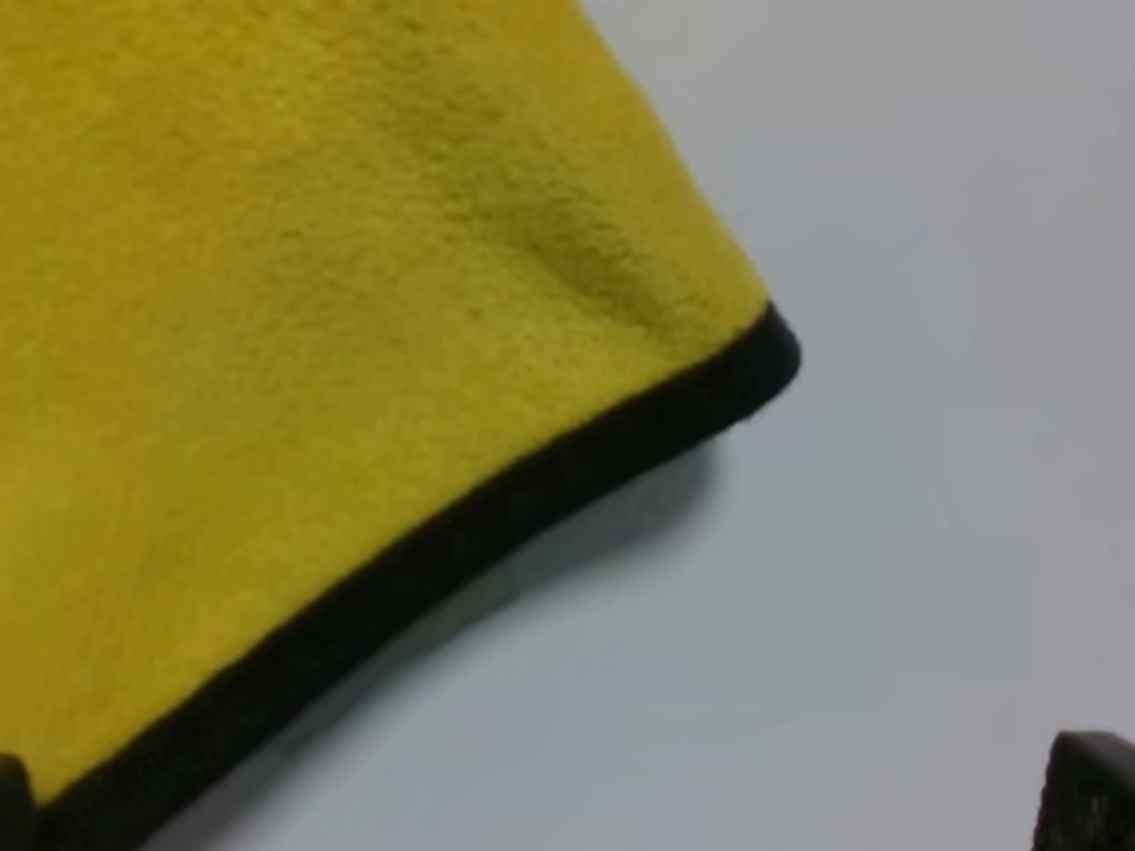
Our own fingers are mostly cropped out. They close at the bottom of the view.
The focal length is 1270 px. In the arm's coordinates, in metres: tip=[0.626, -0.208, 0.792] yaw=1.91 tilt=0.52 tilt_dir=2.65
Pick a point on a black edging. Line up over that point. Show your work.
Black edging: pixel (117, 805)
Where the gripper would land: (363, 729)
Error right in the image: about -0.034 m
Error up in the image: about -0.002 m
Image right, in the arm's axes = (cos(yaw), sin(yaw)) = (cos(1.91), sin(1.91)) = (-0.333, 0.943)
Image up, in the arm's axes = (-sin(yaw), cos(yaw)) = (-0.943, -0.333)
Move = error right * image right + error up * image up = -0.034 * (-0.333, 0.943) + (-0.002) * (-0.943, -0.333) = (0.013, -0.031) m
New position = tip + move = (0.626, -0.208) + (0.013, -0.031) = (0.639, -0.239) m
Length of the move = sqrt(0.013^2 + (-0.031)^2) = 0.034 m
Already lined up (within 0.02 m)? 0.034 >= 0.02, so no
